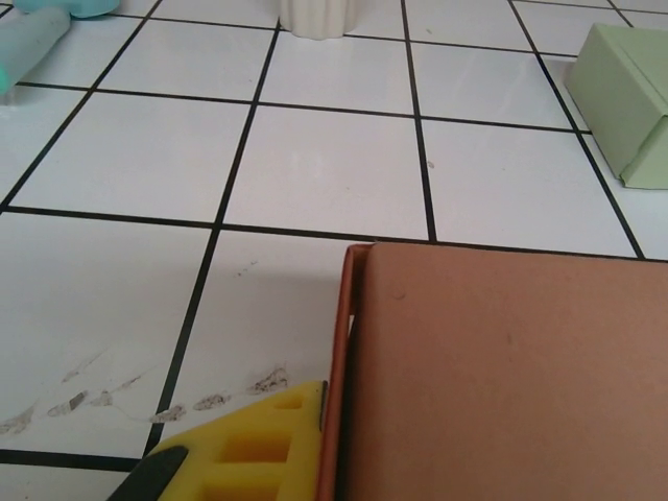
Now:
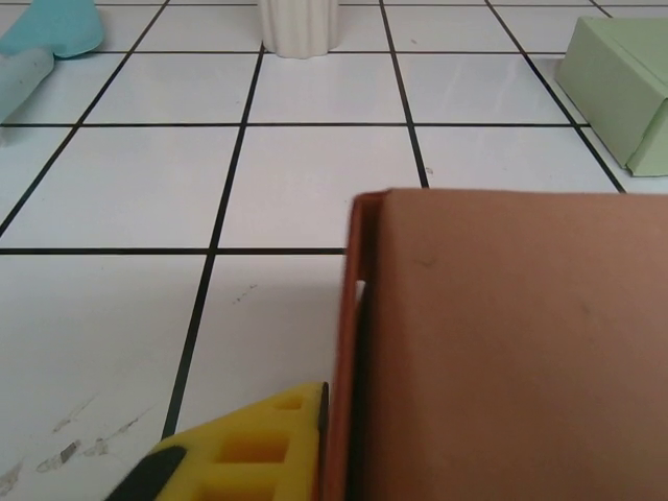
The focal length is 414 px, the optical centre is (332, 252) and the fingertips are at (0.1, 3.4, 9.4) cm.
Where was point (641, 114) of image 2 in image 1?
[640, 127]
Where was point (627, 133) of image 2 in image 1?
[625, 144]
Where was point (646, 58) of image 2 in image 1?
[652, 73]
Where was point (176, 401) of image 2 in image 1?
[176, 366]
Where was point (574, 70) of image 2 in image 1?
[583, 77]
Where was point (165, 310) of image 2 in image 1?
[169, 280]
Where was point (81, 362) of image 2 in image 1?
[89, 321]
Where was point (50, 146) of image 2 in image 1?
[64, 109]
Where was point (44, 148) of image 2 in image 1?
[58, 111]
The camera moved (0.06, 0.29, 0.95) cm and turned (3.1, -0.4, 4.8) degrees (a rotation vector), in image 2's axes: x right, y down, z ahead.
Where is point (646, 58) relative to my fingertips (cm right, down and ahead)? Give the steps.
In image 1: (652, 73)
Lens distortion: small, but there's too little parallax to triangulate reliably
Depth ≈ 21.4 cm
Right of the camera ≈ 16.4 cm
Down from the camera ≈ -10.1 cm
Offset = (right, down, depth) - fingertips = (16.4, -10.1, 21.4) - (0.1, 3.4, 9.4) = (16.3, -13.5, 12.0) cm
Would the fingertips close on that exact spot? no
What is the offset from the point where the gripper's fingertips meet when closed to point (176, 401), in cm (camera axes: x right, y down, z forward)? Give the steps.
In image 1: (176, 366)
Lens distortion: small, but there's too little parallax to triangulate reliably
Depth ≈ 13.7 cm
Right of the camera = (x - centre x) × depth / focal length = (176 - 332) × 13.7 / 414 = -5.2 cm
Down from the camera = (y - centre y) × depth / focal length = (401 - 252) × 13.7 / 414 = 4.9 cm
Offset = (right, down, depth) - fingertips = (-5.2, 4.9, 13.7) - (0.1, 3.4, 9.4) = (-5.3, 1.5, 4.3) cm
Would the fingertips close on that exact spot? no
